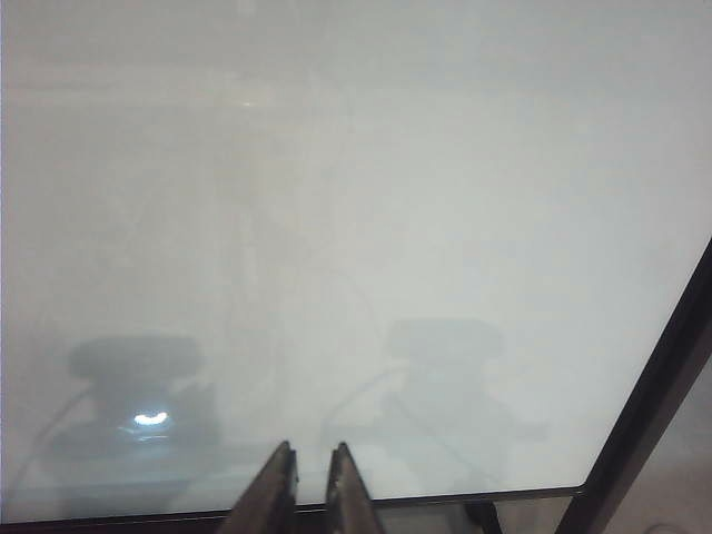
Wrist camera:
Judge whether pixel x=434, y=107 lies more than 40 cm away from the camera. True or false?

False.

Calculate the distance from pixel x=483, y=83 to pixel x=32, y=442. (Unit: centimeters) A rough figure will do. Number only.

44

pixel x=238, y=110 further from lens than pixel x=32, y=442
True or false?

False.

